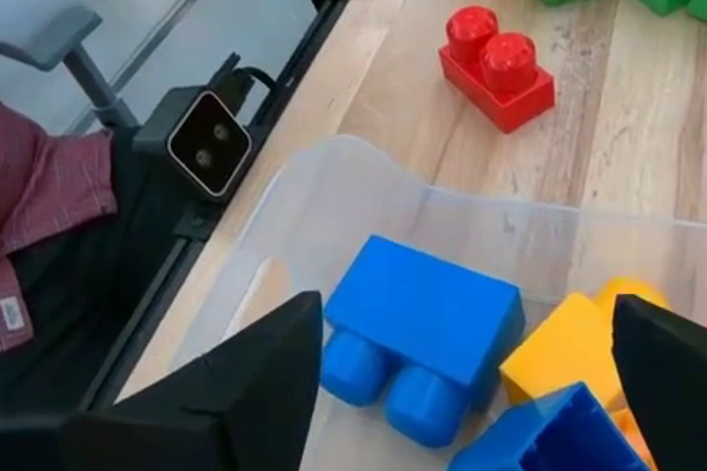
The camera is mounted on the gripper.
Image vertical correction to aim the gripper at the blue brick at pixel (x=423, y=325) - Down.
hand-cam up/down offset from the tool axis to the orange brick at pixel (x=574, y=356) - Down by 1.5 in.
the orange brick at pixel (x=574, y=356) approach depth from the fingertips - 1.6 in.
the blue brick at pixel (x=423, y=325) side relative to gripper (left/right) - Left.
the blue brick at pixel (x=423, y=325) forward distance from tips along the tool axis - 2.3 in.
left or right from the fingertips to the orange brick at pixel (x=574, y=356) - Right.
